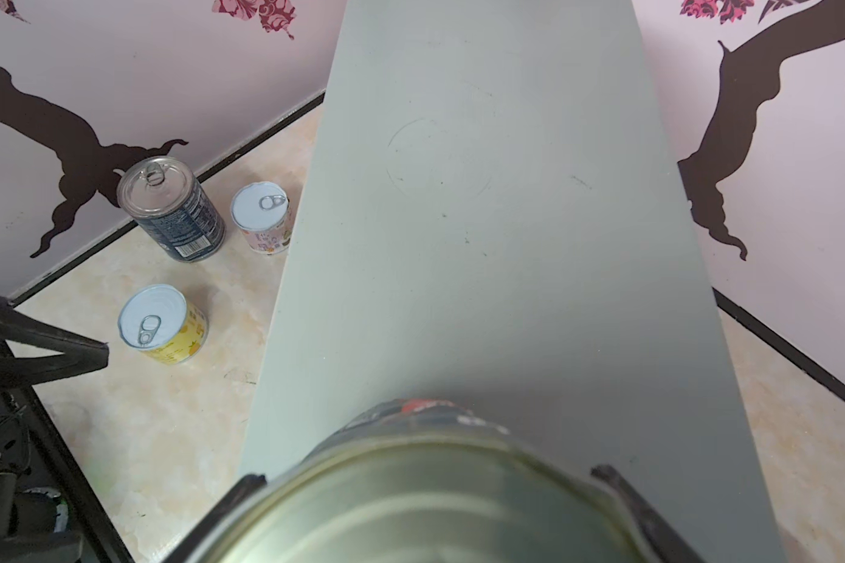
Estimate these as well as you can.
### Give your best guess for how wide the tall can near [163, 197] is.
8.3 cm

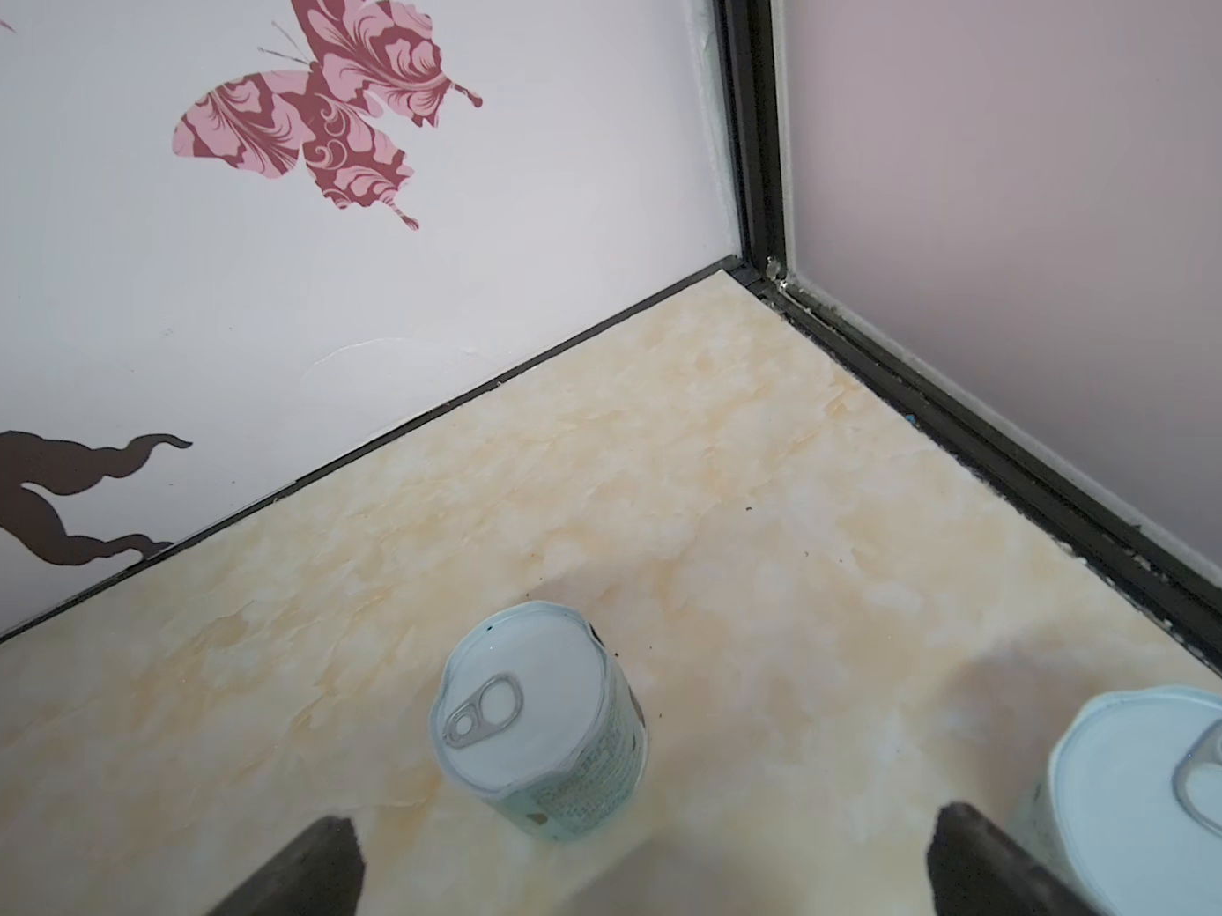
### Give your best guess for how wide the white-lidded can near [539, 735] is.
9.3 cm

